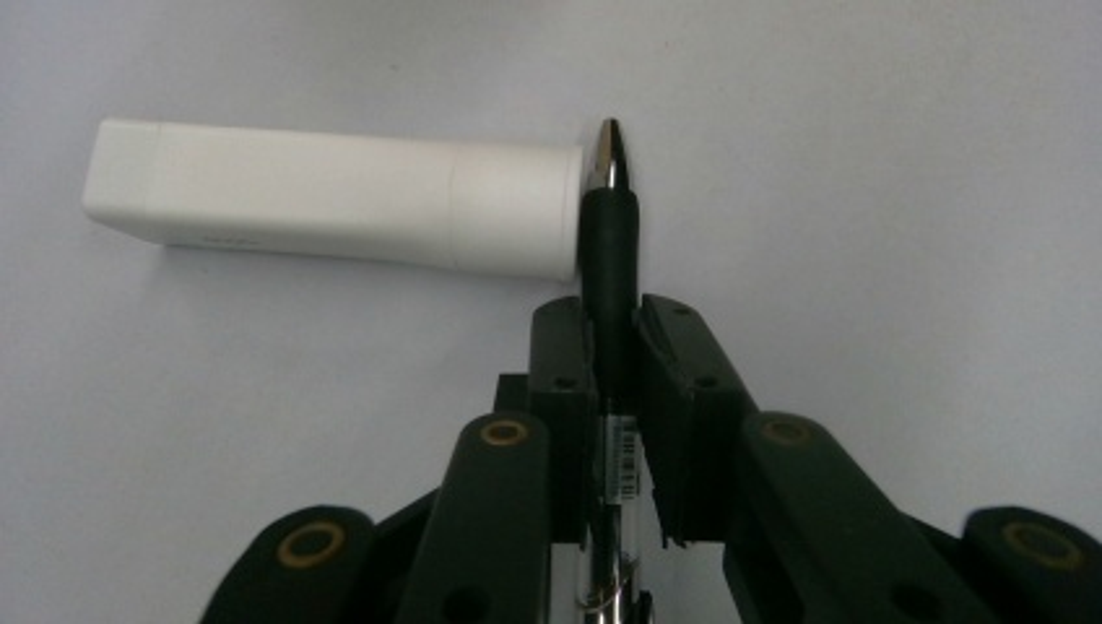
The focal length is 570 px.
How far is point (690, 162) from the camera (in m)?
0.120
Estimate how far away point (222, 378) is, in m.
0.114
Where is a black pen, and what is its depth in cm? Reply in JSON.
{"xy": [612, 219], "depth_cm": 9.2}
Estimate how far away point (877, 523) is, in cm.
5.5
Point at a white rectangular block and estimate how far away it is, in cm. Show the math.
Position in the image: (328, 196)
Edges: (88, 178), (578, 213)
Size in the image = √((578 - 88)² + (213 - 178)²) = 491 px
True size ≈ 8.7 cm
Distance = focal length · true size / size in the image = 570 · 8.7 / 491 = 10.1 cm
